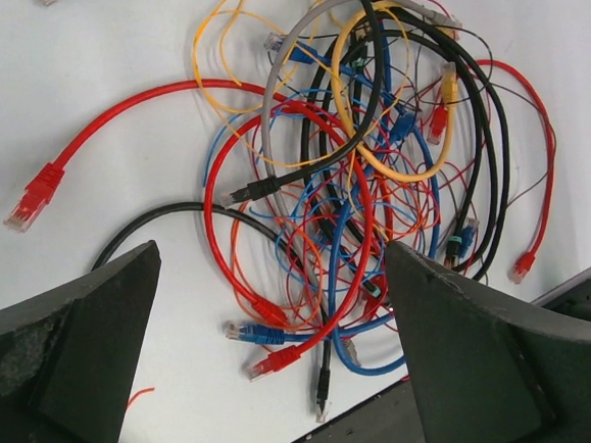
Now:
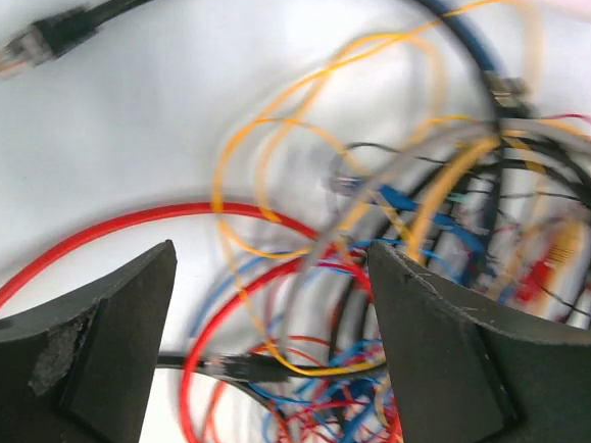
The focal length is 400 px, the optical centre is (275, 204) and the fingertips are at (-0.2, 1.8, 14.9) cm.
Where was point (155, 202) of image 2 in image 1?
[156, 84]
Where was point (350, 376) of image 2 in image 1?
[319, 169]
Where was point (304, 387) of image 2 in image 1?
[295, 209]
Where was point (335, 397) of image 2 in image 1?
[317, 212]
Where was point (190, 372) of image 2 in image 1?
[209, 214]
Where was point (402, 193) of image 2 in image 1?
[320, 56]
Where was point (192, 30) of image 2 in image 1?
out of view
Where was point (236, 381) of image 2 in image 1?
[245, 213]
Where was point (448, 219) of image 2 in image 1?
[356, 73]
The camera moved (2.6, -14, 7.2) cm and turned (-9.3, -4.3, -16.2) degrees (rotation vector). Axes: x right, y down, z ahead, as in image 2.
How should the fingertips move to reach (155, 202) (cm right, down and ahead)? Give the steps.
In image 1: (156, 84)
Lens distortion: small
With the camera's turn undone = (156, 84) rotated by (9.3, 4.3, 16.2) degrees = (230, -14)
Disparity in y = -14 - 202 = -216 px
Pixels from centre = -14 - 204 = -218 px
Depth = (focal length * move down - pixels from centre * move ahead) / disparity = (400 * (-14) - (-218) * 7.2) / (-216) = (-5600 - (-1569.6)) / (-216) = -4030.4 / (-216) = 18.7 cm
Right of the camera = (x - centre x) * depth / focal length = (155 - 275) * 18.7 / 400 = -5.6 cm
Down from the camera = (y - centre y) * depth / focal length = (202 - 204) * 18.7 / 400 = -0.1 cm
From the fingertips = (right, down, depth) - fingertips = (-5.6, -0.1, 18.7) - (-0.2, 1.8, 14.9) = (-5.4, -1.9, 3.8) cm
Would the fingertips close on that exact spot? no
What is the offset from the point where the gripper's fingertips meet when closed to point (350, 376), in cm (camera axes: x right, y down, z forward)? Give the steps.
In image 1: (319, 169)
Lens distortion: small
With the camera's turn undone = (319, 169) rotated by (9.3, 4.3, 16.2) degrees = (369, 121)
Disparity in y = 121 - 376 = -255 px
Pixels from centre = 121 - 204 = -83 px
Depth = (focal length * move down - pixels from centre * move ahead) / disparity = (400 * (-14) - (-83) * 7.2) / (-255) = (-5600 - (-597.6)) / (-255) = -5002.4 / (-255) = 19.6 cm
Right of the camera = (x - centre x) * depth / focal length = (350 - 275) * 19.6 / 400 = 3.7 cm
Down from the camera = (y - centre y) * depth / focal length = (376 - 204) * 19.6 / 400 = 8.4 cm
From the fingertips = (right, down, depth) - fingertips = (3.7, 8.4, 19.6) - (-0.2, 1.8, 14.9) = (3.9, 6.6, 4.7) cm
Would the fingertips close on that exact spot? no
